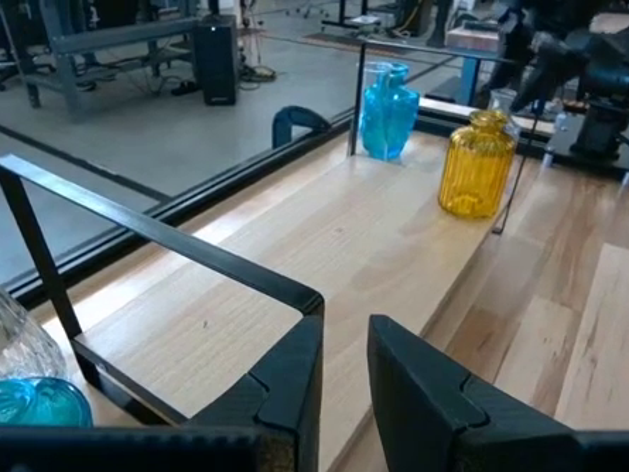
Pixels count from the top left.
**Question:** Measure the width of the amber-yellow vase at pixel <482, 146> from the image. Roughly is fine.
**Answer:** Roughly 2 inches.

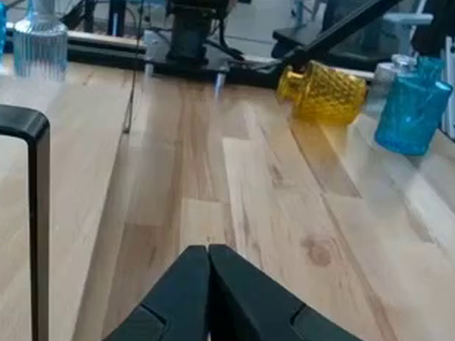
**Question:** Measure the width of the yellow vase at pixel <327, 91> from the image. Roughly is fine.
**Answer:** Roughly 3 inches.

